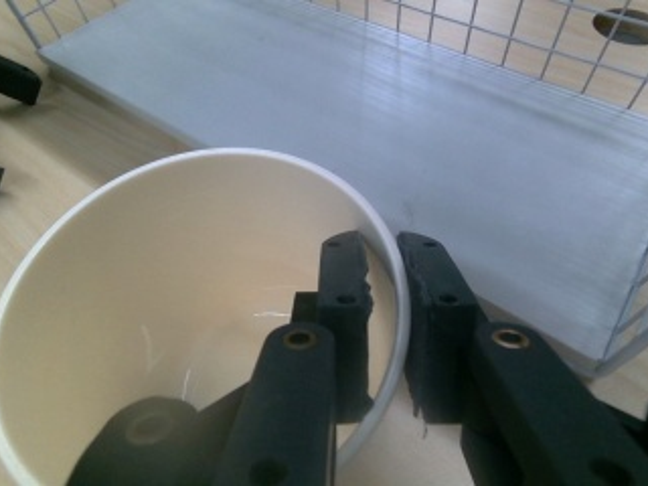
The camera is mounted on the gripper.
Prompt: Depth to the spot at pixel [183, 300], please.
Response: The range from the camera to the spot at pixel [183, 300] is 16.8 centimeters.

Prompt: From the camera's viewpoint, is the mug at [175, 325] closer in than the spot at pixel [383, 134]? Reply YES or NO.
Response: YES

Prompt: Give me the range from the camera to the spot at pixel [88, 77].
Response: From where the picture was taken, the spot at pixel [88, 77] is about 29.2 centimeters away.

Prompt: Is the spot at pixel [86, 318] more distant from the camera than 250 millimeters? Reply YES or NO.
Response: NO

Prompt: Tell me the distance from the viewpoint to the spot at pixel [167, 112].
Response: The z-distance from the camera to the spot at pixel [167, 112] is 26.5 centimeters.

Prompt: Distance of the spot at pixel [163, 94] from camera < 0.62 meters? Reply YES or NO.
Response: YES

